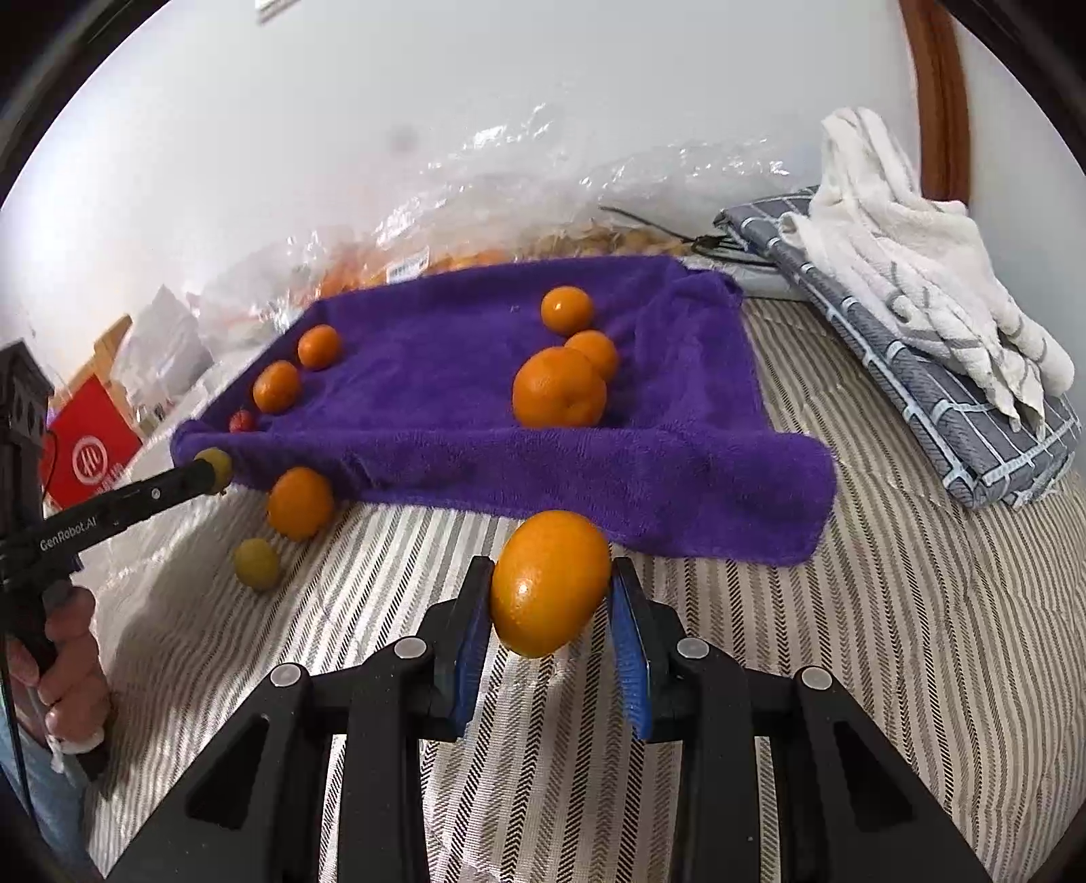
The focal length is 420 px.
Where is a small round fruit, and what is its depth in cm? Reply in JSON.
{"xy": [277, 388], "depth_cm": 25.3}
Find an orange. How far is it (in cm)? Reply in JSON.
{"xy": [552, 571], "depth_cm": 10.0}
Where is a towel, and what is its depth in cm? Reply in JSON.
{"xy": [684, 467], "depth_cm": 13.5}
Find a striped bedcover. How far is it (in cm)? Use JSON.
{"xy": [544, 807], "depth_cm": 9.0}
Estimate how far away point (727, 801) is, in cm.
3.9
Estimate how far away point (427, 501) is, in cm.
18.1
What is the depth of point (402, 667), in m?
0.069
